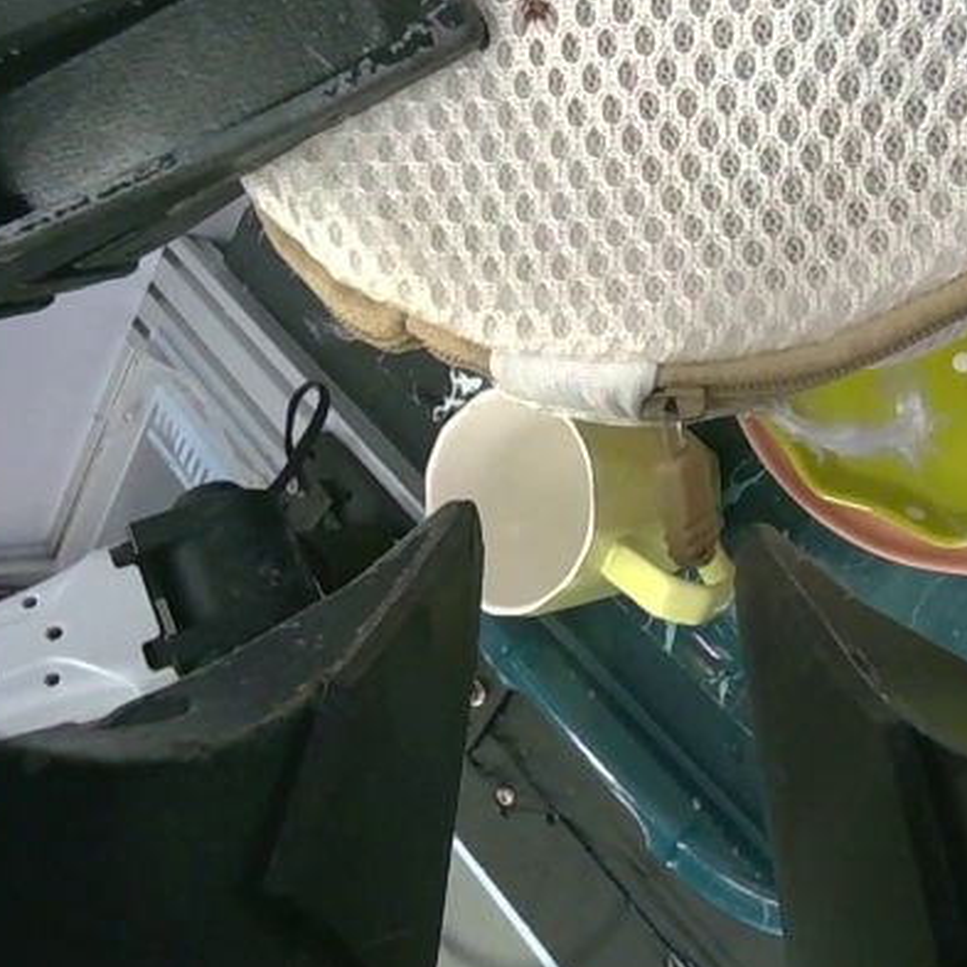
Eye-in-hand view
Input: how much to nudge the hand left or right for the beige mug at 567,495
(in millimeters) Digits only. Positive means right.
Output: -12
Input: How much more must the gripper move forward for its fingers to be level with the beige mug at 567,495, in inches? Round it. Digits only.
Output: 5
